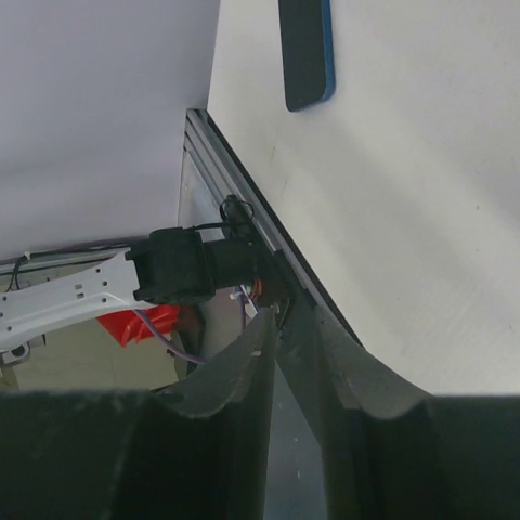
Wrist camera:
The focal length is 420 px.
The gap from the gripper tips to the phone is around 32.3 cm.
